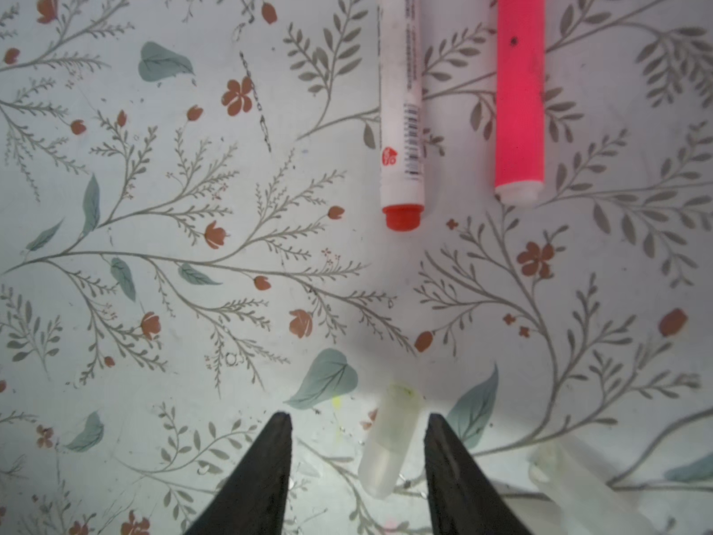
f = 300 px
How far off is the point at (645, 350) from whoever took this picture?
Answer: 10.5 cm from the camera.
If I'm looking through this camera, how far away is the point at (384, 261)?
Answer: 12.3 cm.
How far apart are the point at (234, 364) and the point at (679, 327) in real space, point to point?
Answer: I get 17.2 cm.
I need to know if the point at (679, 327) is closer than 20 cm to the camera. Yes or no?
Answer: yes
Say how far the point at (645, 350) is from the point at (521, 208).
Answer: roughly 6.2 cm
need distance the point at (384, 261) to the point at (710, 30)
Answer: It comes to 13.4 cm.
Is the point at (234, 364) nearer the camera than the point at (521, 208), or is it the reverse?
Answer: The point at (521, 208) is closer.
